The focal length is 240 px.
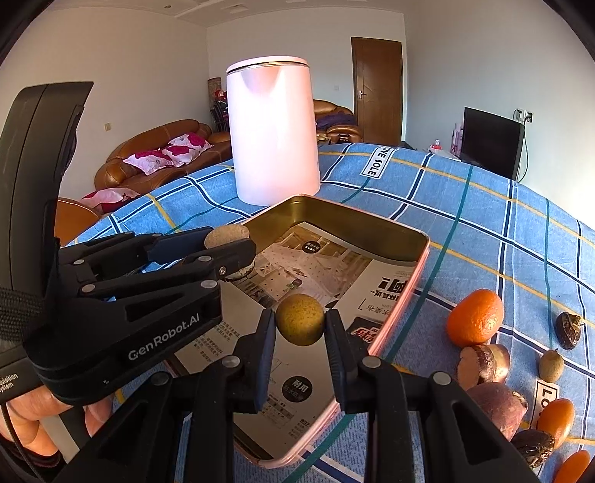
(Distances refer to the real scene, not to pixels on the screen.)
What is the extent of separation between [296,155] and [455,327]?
0.282 meters

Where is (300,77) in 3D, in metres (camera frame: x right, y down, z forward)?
(0.004, -0.221, 0.262)

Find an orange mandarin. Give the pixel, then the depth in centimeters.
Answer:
(475,316), 11.7 centimeters

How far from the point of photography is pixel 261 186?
33.1 centimetres

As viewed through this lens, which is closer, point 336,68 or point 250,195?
point 250,195

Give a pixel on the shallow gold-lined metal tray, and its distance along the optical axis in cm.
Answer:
(420,236), 18.1 cm

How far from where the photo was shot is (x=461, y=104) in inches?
66.29

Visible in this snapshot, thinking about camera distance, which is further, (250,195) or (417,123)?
(417,123)

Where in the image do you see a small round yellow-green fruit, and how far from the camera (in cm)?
(300, 323), 10.5 cm

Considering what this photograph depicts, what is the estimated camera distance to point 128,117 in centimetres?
210.6

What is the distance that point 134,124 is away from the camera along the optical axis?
2234mm

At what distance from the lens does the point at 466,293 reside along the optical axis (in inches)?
6.91

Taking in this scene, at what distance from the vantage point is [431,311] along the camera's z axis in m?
0.169

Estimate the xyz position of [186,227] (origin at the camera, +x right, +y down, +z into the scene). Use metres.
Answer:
(-0.158, -0.022, 0.312)

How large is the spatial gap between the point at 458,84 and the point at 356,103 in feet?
7.136

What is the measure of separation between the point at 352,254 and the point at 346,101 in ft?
13.728

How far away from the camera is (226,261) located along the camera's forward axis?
0.421ft

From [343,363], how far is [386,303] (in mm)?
113

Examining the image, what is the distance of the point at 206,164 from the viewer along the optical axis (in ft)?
7.426

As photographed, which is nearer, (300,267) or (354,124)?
(300,267)
